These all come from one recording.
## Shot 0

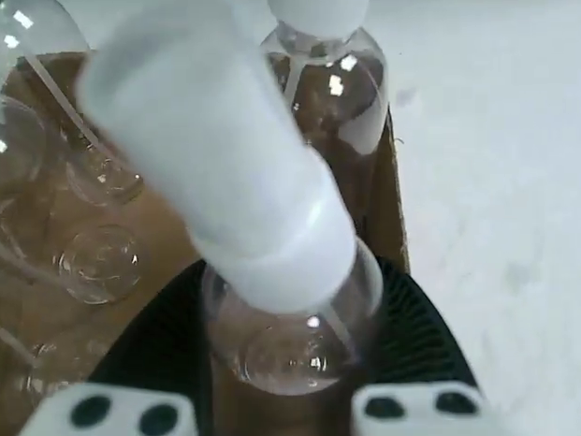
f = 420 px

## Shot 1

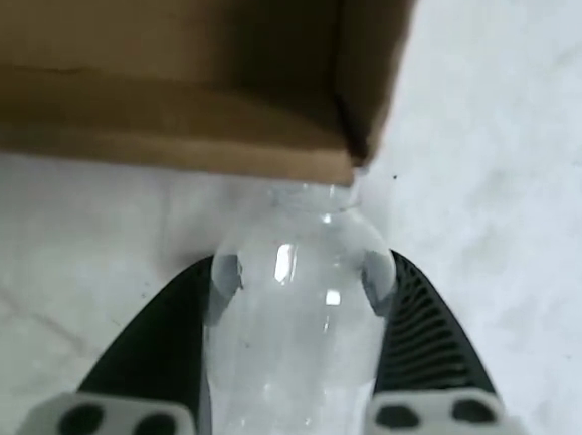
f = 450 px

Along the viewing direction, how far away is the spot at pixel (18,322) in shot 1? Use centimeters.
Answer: The spot at pixel (18,322) in shot 1 appears at a camera distance of 13.8 cm.
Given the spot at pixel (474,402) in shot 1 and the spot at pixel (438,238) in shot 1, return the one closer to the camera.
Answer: Comparing the spot at pixel (474,402) in shot 1 and the spot at pixel (438,238) in shot 1, the smaller distance from the camera belongs to the spot at pixel (474,402) in shot 1.
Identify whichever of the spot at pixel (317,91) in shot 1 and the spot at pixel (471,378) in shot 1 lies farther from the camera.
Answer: Of the spot at pixel (317,91) in shot 1 and the spot at pixel (471,378) in shot 1, the one farther from the camera is the spot at pixel (317,91) in shot 1.
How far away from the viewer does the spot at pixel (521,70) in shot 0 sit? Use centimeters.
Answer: Along the camera's viewing axis, the spot at pixel (521,70) in shot 0 is 24.6 cm out.
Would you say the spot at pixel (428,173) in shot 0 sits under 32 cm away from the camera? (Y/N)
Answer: Y
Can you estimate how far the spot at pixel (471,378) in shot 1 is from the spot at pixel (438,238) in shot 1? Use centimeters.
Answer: The actual distance between the spot at pixel (438,238) in shot 1 and the spot at pixel (471,378) in shot 1 is close to 4.7 cm.
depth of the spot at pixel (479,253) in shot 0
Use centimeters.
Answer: The depth of the spot at pixel (479,253) in shot 0 is 19.3 cm.
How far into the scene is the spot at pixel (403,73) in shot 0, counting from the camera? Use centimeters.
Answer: The estimated depth of the spot at pixel (403,73) in shot 0 from the camera is 25.0 cm.
